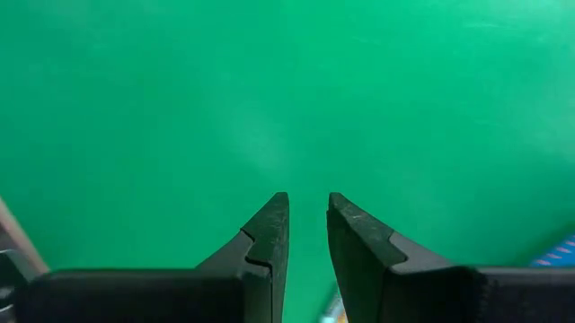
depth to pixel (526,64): 20.1 cm
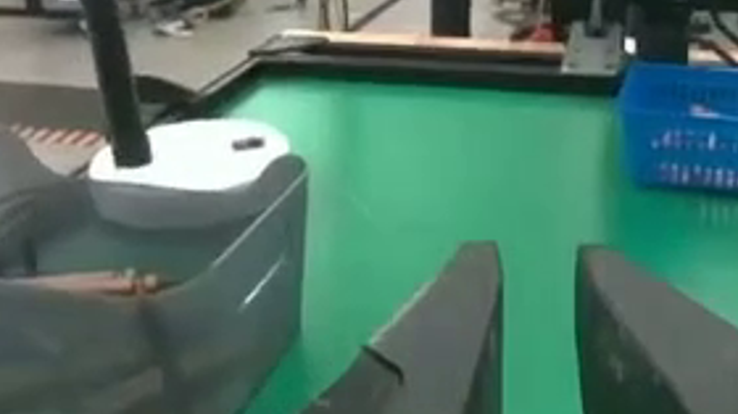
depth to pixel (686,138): 52.6 cm
